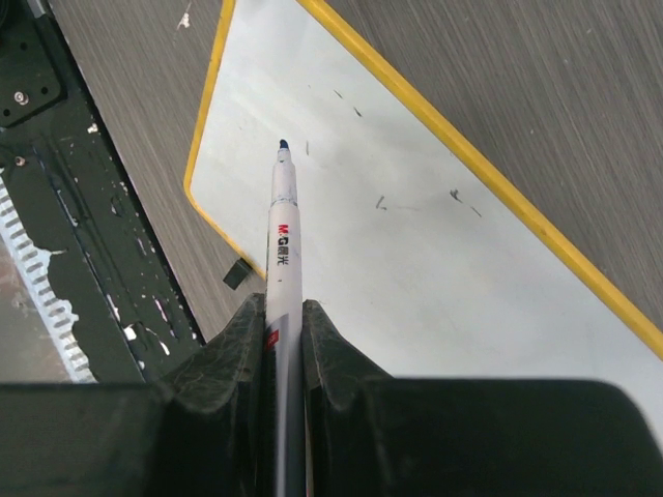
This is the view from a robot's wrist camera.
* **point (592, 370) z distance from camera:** 9.8 inches.
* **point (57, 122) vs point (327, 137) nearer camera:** Point (327, 137).
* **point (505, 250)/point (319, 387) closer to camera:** Point (319, 387).
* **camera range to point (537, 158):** 13.7 inches.
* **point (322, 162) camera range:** 9.3 inches.
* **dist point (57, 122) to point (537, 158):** 15.3 inches.
